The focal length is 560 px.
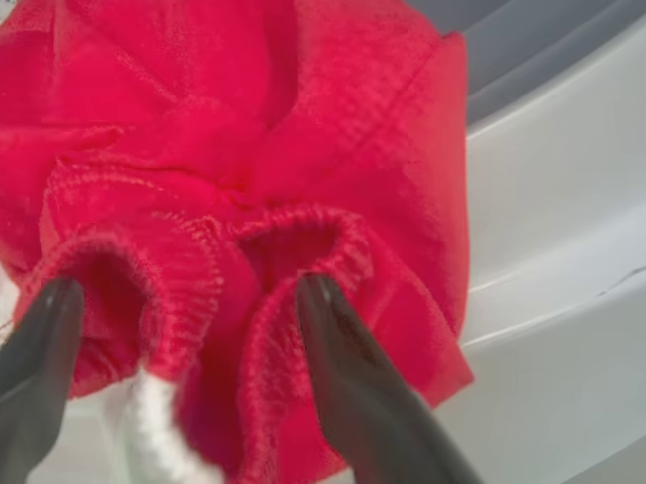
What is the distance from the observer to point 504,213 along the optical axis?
0.539 feet

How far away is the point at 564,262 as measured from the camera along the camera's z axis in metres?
0.177

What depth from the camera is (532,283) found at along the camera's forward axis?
0.593ft

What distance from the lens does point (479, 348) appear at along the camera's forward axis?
191mm

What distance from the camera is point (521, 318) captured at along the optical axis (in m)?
0.185
